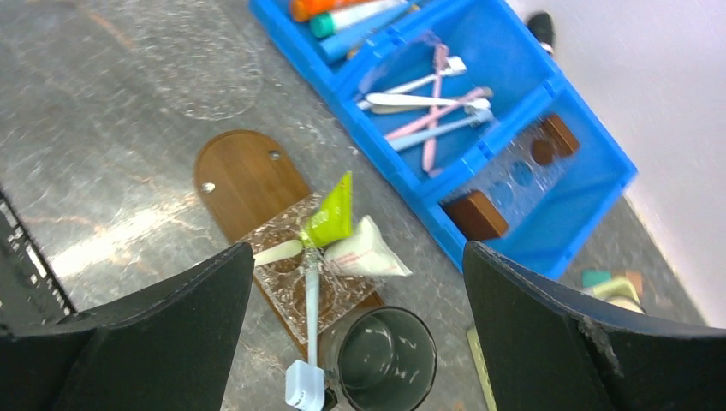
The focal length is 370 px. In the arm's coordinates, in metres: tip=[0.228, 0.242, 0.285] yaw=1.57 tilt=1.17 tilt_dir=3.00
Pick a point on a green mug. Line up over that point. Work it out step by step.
Green mug: pixel (377, 346)
Where the gripper would land: (294, 277)
Gap right in the picture ≈ 0.101 m
Gap up in the picture ≈ -0.065 m
Picture right, in the arm's axes = (cos(yaw), sin(yaw)) = (cos(1.57), sin(1.57)) = (0.001, 1.000)
Picture up, in the arm's axes = (-sin(yaw), cos(yaw)) = (-1.000, 0.001)
Move = gap right * picture right + gap up * picture up = 0.101 * (0.001, 1.000) + (-0.065) * (-1.000, 0.001) = (0.065, 0.101) m
Target = tip + move = (0.228, 0.242) + (0.065, 0.101) = (0.293, 0.343) m
Length of the move = sqrt(0.065^2 + 0.101^2) = 0.120 m
Lined up to begin with (within 0.02 m)? 0.120 >= 0.02, so no
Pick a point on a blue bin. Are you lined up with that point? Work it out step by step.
Blue bin: pixel (477, 26)
Where the gripper would land: (294, 277)
Gap right in the picture ≈ 0.228 m
Gap up in the picture ≈ 0.330 m
Picture right, in the arm's axes = (cos(yaw), sin(yaw)) = (cos(1.57), sin(1.57)) = (0.001, 1.000)
Picture up, in the arm's axes = (-sin(yaw), cos(yaw)) = (-1.000, 0.001)
Move = gap right * picture right + gap up * picture up = 0.228 * (0.001, 1.000) + 0.330 * (-1.000, 0.001) = (-0.330, 0.228) m
Target = tip + move = (0.228, 0.242) + (-0.330, 0.228) = (-0.102, 0.470) m
Length of the move = sqrt((-0.330)^2 + 0.228^2) = 0.401 m
Lined up (within 0.02 m)? 0.401 >= 0.02, so no
